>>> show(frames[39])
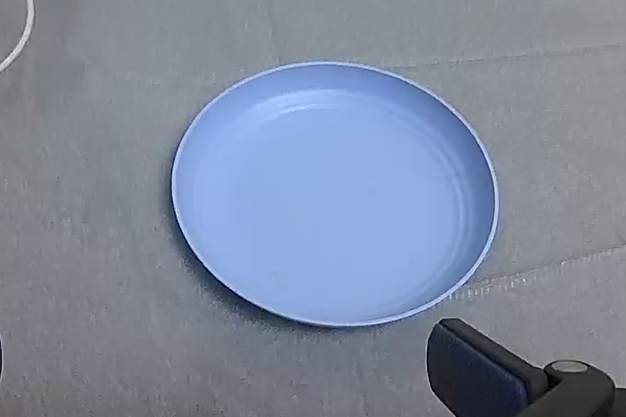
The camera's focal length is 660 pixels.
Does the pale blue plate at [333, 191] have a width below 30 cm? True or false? True.
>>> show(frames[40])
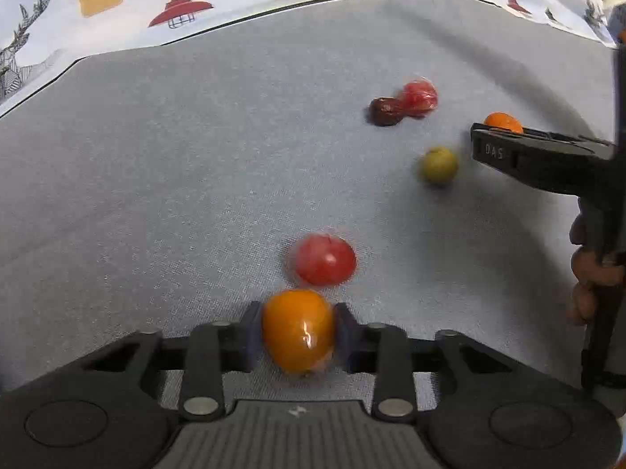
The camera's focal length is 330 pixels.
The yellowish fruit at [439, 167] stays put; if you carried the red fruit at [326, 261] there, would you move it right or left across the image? Right.
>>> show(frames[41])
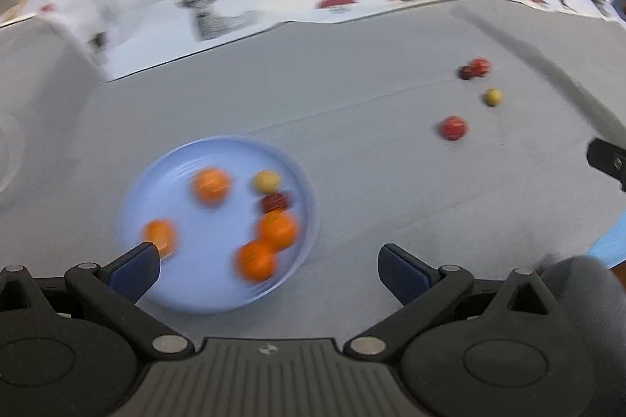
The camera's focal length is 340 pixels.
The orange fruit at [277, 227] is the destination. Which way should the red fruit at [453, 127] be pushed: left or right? Left.
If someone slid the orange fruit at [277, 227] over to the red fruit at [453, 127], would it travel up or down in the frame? Up.
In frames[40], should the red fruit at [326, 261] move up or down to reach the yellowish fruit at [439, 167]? Up.
